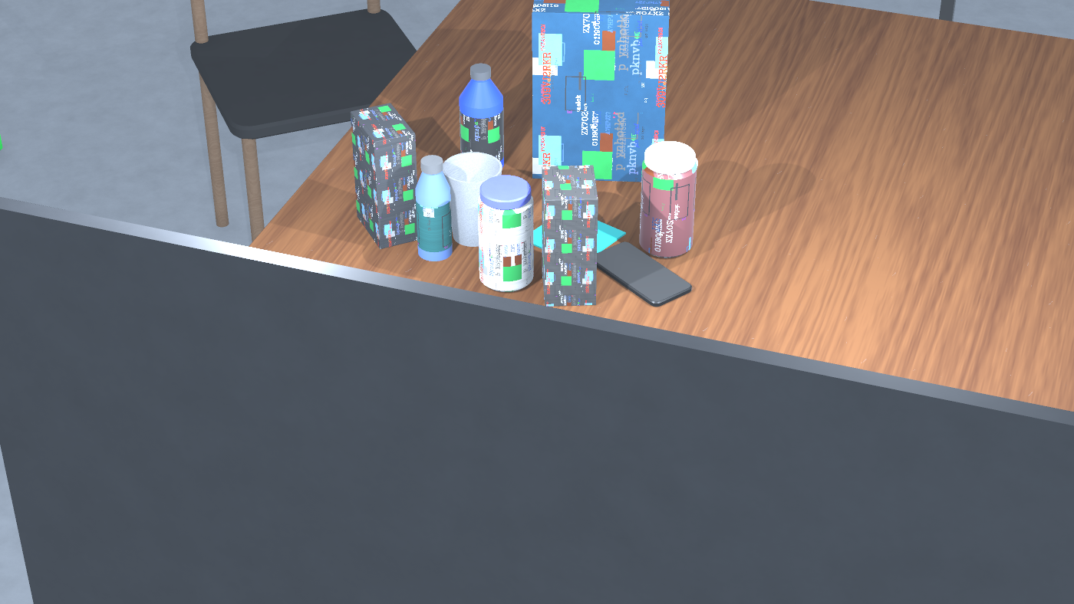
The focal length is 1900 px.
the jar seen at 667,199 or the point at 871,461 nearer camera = point at 871,461
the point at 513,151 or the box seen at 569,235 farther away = point at 513,151
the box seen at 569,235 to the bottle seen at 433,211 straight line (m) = 0.2
